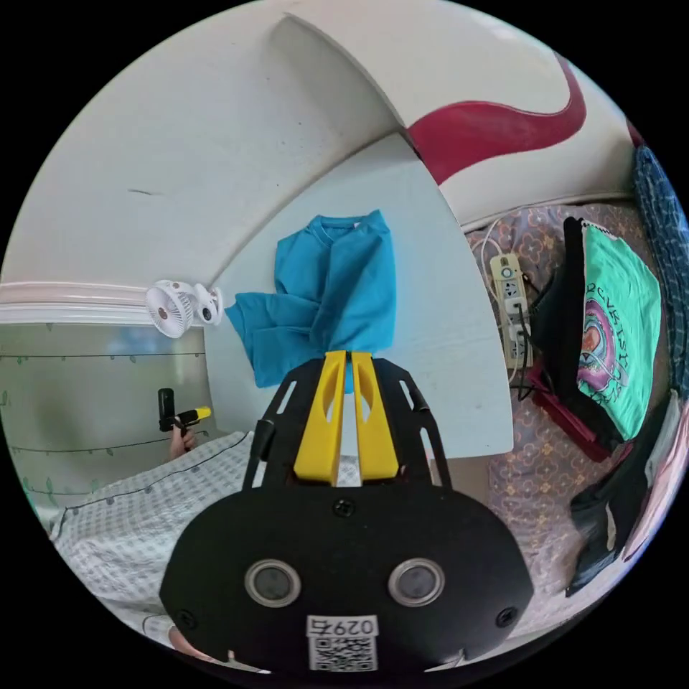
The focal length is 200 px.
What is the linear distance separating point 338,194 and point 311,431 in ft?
1.571

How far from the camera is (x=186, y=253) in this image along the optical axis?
0.501 metres

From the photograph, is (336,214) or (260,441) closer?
(260,441)

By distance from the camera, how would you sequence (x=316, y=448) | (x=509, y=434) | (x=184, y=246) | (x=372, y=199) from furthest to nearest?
(x=184, y=246), (x=372, y=199), (x=509, y=434), (x=316, y=448)

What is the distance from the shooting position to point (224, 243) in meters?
0.542

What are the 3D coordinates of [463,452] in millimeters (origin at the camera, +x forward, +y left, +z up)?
(242, -179, -155)

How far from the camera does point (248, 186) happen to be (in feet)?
1.222

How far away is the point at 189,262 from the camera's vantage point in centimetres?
54.8

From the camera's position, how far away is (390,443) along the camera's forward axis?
0.066 m

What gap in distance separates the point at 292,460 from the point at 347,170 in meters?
0.539

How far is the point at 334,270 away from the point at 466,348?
244 millimetres

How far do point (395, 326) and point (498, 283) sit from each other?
0.314 m

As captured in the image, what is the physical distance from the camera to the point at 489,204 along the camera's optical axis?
13.98 inches

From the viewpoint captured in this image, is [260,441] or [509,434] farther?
[509,434]

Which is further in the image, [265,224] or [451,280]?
[265,224]

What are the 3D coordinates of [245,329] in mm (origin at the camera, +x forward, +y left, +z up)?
(529, 274, 54)

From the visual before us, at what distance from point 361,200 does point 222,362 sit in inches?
26.63

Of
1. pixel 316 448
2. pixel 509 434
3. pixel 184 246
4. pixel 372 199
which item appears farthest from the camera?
pixel 184 246

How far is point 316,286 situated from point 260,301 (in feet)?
0.627

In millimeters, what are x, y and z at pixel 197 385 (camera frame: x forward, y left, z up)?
(803, 697, -180)

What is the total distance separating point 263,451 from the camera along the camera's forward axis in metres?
0.065

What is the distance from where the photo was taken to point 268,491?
4.7 centimetres

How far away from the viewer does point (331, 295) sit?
1.080ft
